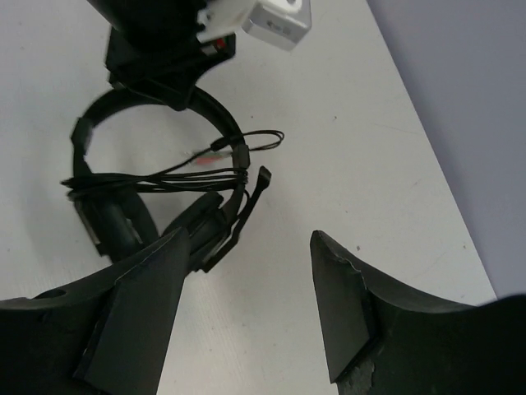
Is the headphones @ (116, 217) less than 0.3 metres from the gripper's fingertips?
yes
